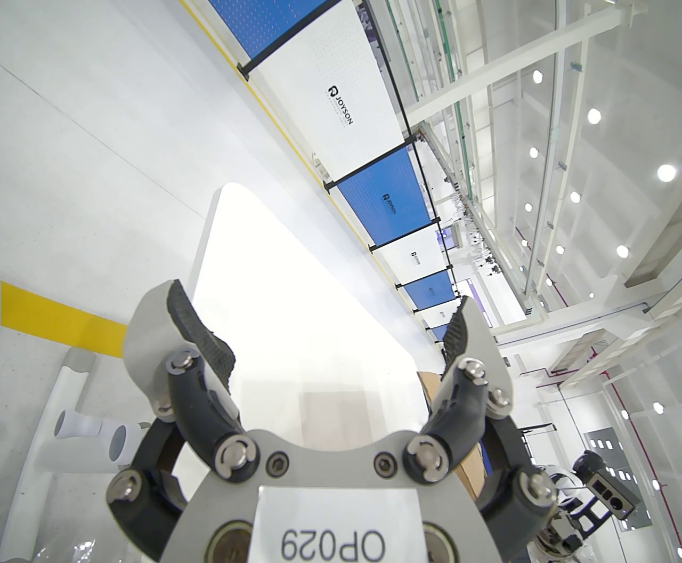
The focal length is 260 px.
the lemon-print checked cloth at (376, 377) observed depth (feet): not in frame
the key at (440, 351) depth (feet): no key visible
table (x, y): (254, 251)
